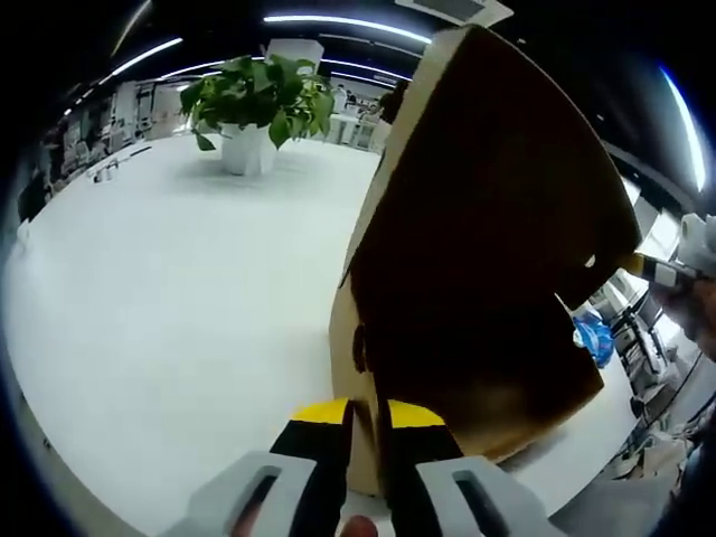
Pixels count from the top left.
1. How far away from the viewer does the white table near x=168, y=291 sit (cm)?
Close to 19.3 cm.
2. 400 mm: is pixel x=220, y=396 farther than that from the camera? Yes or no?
No.
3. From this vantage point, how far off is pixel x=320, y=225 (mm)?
Somewhere near 363 mm.
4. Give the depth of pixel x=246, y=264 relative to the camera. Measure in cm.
Depth: 25.8 cm.
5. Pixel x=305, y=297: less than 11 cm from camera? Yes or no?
No.
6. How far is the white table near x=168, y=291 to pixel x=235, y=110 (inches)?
Looks like 13.7 in.
